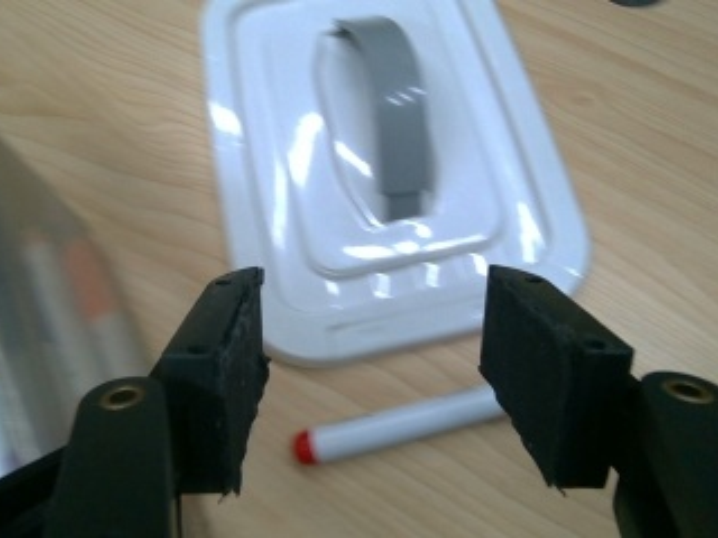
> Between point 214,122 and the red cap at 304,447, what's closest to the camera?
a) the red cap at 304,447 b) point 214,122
a) the red cap at 304,447
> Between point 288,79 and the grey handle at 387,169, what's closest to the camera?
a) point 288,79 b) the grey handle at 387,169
b) the grey handle at 387,169
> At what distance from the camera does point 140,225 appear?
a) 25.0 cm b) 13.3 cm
a) 25.0 cm
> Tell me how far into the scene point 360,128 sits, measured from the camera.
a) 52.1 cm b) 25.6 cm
b) 25.6 cm
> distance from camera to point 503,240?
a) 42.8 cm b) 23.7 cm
b) 23.7 cm
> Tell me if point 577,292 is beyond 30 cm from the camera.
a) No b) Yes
a) No
